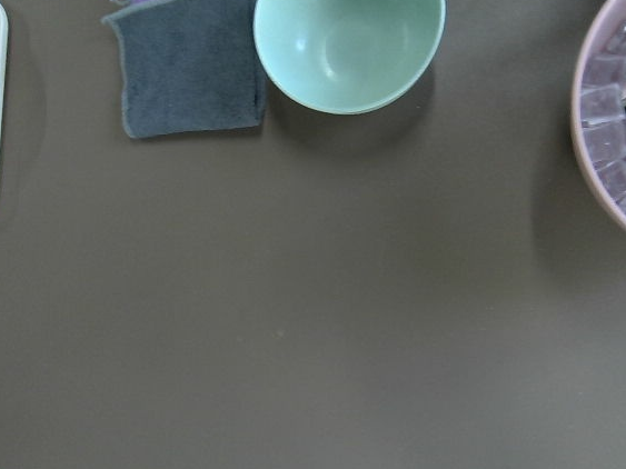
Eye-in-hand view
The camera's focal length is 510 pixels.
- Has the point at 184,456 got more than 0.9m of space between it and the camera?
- no
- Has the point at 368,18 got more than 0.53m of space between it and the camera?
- no
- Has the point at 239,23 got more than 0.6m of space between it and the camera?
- no
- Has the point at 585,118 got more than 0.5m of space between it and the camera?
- no
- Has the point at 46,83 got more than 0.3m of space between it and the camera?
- yes
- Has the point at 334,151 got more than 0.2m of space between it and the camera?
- yes
